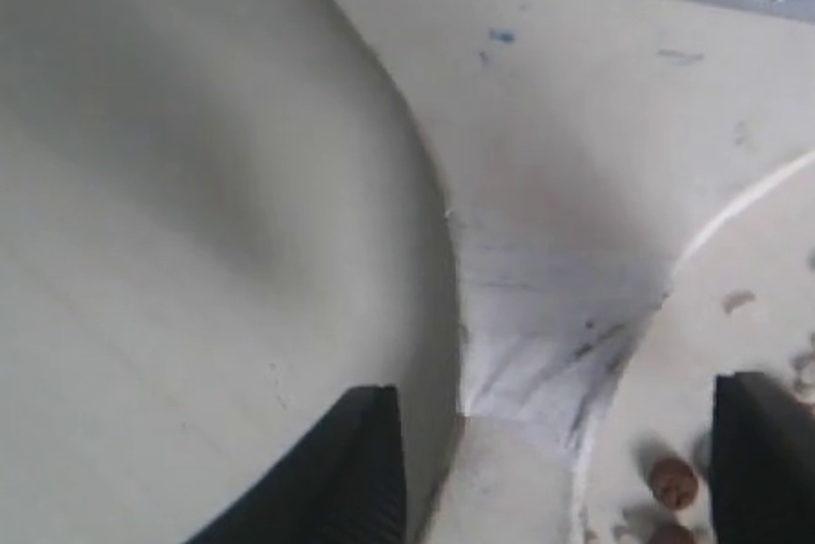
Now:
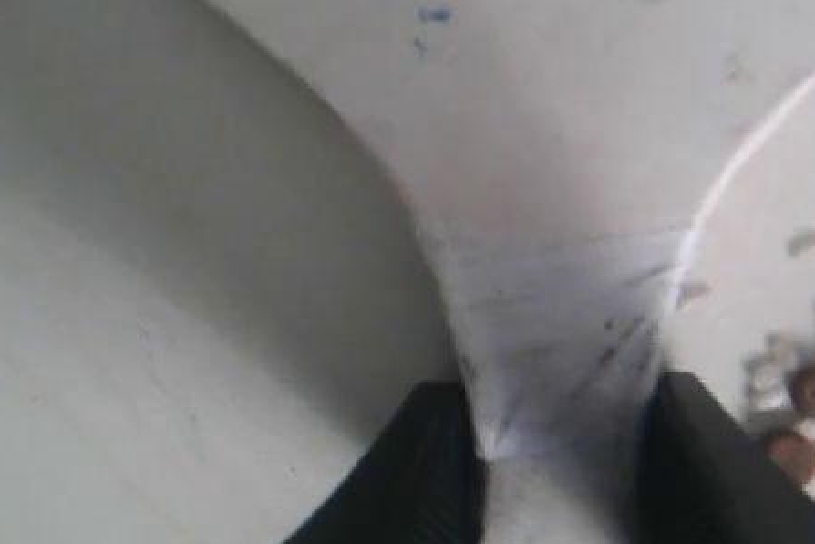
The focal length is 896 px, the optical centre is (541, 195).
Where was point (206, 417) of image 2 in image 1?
hidden
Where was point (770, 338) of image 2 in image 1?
[813, 337]
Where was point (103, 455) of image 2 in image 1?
[245, 469]
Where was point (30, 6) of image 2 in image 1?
[168, 98]
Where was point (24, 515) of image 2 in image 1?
[183, 525]
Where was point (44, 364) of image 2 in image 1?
[194, 394]
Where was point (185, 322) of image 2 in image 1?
[306, 352]
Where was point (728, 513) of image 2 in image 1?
on the gripper
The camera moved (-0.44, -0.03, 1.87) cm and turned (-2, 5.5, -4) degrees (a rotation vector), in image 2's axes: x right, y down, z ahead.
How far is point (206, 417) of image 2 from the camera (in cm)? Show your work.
Same point in image 1: hidden, so can't triangulate
Estimated depth ≈ 12.8 cm
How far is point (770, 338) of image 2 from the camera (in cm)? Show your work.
Same point in image 1: (813, 337)
Lens distortion: small
With the camera's turn undone = (813, 337) rotated by (2, -5.5, 4) degrees = (711, 317)
Parallax in x = 711 - 770 = -59 px
Pixels from centre = 711 - 541 = 170 px
Depth = (focal length · move right - pixels from centre · move ahead) / parallax = (896 · (-0.44) - 170 · 1.87) / (-59) = (-394.24 - 317.9) / (-59) = -712.14 / (-59) = 12.1 cm
